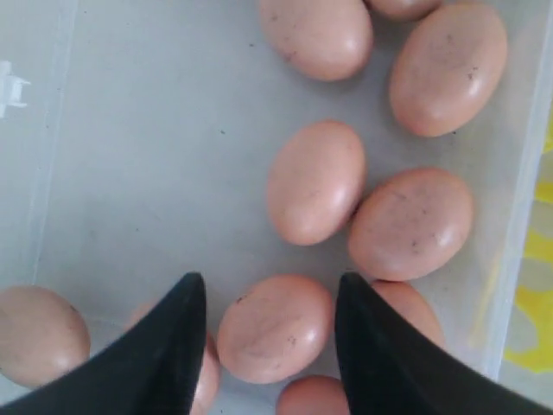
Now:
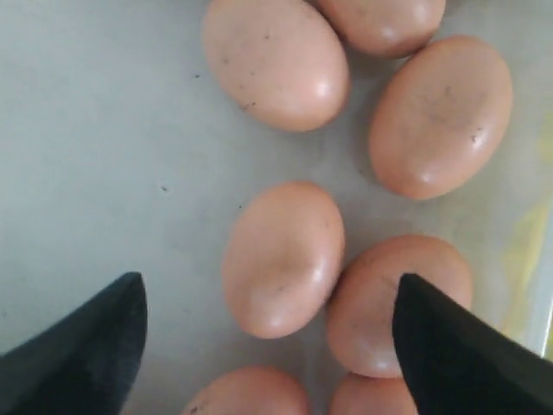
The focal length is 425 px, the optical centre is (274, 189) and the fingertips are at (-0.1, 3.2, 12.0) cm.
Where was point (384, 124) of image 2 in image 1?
[400, 71]
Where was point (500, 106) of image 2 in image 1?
[494, 51]
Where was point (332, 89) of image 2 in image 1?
[358, 43]
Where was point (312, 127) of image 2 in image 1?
[341, 77]
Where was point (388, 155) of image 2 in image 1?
[403, 95]
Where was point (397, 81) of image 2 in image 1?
[412, 37]
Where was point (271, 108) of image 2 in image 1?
[309, 56]
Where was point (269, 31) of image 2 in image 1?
out of view
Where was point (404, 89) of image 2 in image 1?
[416, 41]
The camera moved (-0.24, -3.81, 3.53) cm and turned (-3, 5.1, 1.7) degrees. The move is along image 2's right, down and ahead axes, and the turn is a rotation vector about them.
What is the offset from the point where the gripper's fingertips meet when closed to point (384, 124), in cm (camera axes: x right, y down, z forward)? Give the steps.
Match in image 1: (400, 71)
Lens distortion: small
Corrected for the turn = (400, 71) rotated by (3, -5.1, -1.7) degrees = (358, 46)
Shift in y = 46 - 124 = -78 px
Pixels from centre = 46 - 189 = -143 px
Depth = (focal length * move down - pixels from centre * move ahead) / shift = (425 * (-3.81) - (-143) * 3.53) / (-78) = (-1619.25 - (-504.79)) / (-78) = -1114.46 / (-78) = 14.3 cm
Right of the camera = (x - centre x) * depth / focal length = (384 - 274) * 14.3 / 425 = 3.7 cm
Down from the camera = (y - centre y) * depth / focal length = (124 - 189) * 14.3 / 425 = -2.2 cm
Offset = (right, down, depth) - fingertips = (3.7, -2.2, 14.3) - (-0.1, 3.2, 12.0) = (3.8, -5.4, 2.3) cm
Between the fingers? no
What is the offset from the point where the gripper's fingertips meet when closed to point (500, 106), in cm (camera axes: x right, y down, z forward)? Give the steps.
Match in image 1: (494, 51)
Lens distortion: small
Corrected for the turn = (494, 51) rotated by (3, -5.1, -1.7) degrees = (447, 26)
Shift in y = 26 - 106 = -80 px
Pixels from centre = 26 - 189 = -163 px
Depth = (focal length * move down - pixels from centre * move ahead) / shift = (425 * (-3.81) - (-163) * 3.53) / (-80) = (-1619.25 - (-575.39)) / (-80) = -1043.86 / (-80) = 13.0 cm
Right of the camera = (x - centre x) * depth / focal length = (500 - 274) * 13.0 / 425 = 6.9 cm
Down from the camera = (y - centre y) * depth / focal length = (106 - 189) * 13.0 / 425 = -2.5 cm
Offset = (right, down, depth) - fingertips = (6.9, -2.5, 13.0) - (-0.1, 3.2, 12.0) = (7.0, -5.7, 1.0) cm
Between the fingers? no
